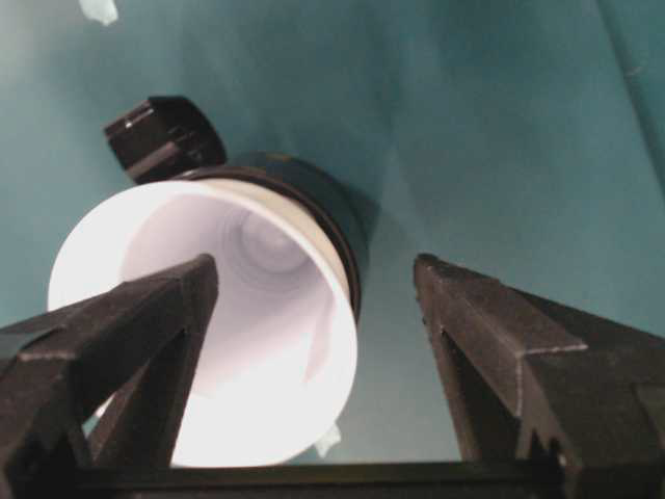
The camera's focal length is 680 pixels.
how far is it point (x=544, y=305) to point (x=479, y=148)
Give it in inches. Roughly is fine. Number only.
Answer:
6
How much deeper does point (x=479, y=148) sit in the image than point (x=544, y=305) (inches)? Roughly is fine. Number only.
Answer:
6
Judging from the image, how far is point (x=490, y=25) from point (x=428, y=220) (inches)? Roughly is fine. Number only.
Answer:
3
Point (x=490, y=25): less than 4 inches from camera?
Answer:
no
